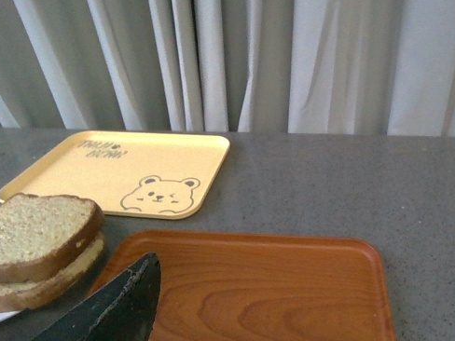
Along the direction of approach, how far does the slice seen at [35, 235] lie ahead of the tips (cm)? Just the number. 21.0
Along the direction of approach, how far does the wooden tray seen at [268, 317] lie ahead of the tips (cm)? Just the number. 17.3
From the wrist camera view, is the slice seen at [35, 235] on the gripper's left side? yep
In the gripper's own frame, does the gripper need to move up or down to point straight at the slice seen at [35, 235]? down
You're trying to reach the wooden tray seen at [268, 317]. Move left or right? left
